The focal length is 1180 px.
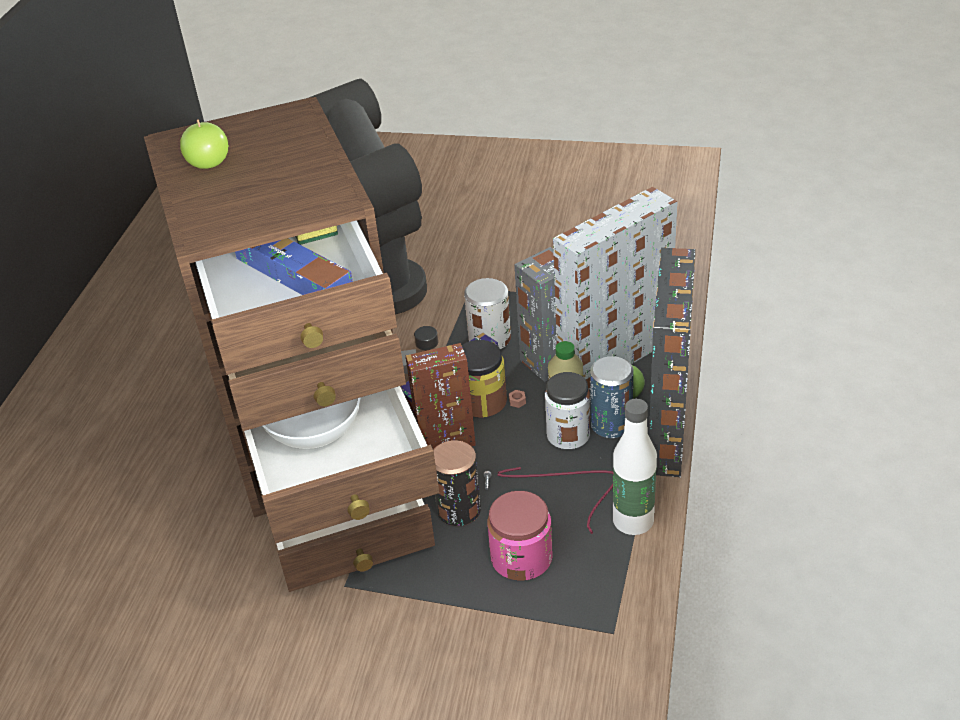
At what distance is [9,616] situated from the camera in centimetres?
168.8

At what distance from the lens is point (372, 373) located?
1.52 metres

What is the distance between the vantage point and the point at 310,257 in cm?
154.4

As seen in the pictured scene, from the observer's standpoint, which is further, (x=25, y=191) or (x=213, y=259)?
(x=25, y=191)

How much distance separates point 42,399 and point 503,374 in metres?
0.80

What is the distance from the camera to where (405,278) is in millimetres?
2137

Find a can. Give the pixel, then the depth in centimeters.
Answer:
[457, 483], 168.8 centimeters

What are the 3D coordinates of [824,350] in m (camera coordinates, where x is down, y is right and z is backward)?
(-0.025, 0.920, -3.157)

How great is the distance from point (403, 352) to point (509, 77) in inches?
101.95

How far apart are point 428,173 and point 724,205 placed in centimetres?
148.9

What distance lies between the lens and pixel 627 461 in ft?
5.34

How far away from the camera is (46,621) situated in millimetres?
1677

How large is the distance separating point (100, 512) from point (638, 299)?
91.0cm

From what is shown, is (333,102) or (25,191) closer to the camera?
(25,191)

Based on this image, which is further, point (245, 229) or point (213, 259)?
point (213, 259)

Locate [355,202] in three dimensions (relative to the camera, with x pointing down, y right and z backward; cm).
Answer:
(-20.4, -16.2, -153.4)

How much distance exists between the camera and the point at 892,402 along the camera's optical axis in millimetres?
2995

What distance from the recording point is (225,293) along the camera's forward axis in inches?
61.44
